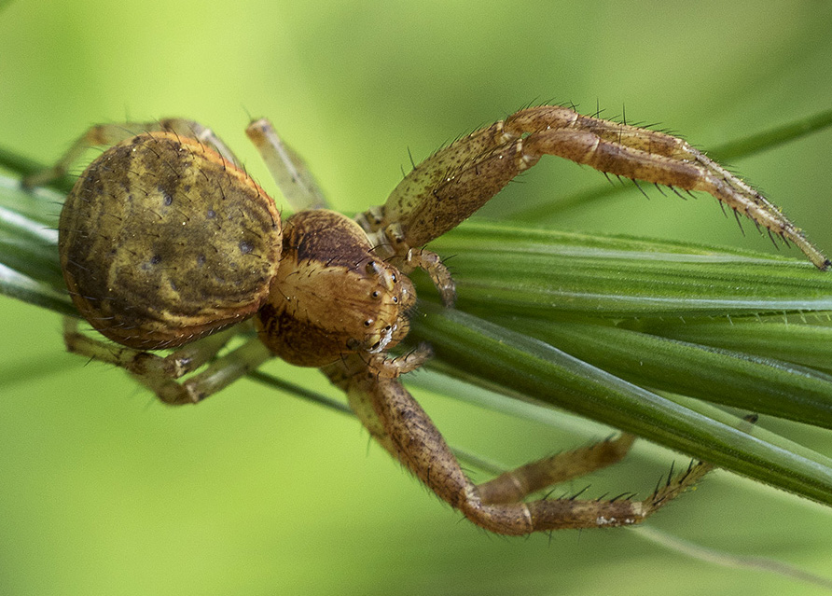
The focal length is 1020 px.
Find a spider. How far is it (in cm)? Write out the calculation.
Location: (334, 279)
Opposite edges: (60, 240), (826, 268)
Apparent size = √((826 - 60)² + (268 - 240)²) = 767 px
True size ≈ 1.5 cm
Depth = focal length · true size / apparent size = 1020 · 1.5 / 767 = 2.0 cm
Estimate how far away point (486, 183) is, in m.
0.020
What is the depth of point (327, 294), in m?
0.020
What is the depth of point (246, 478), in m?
0.028
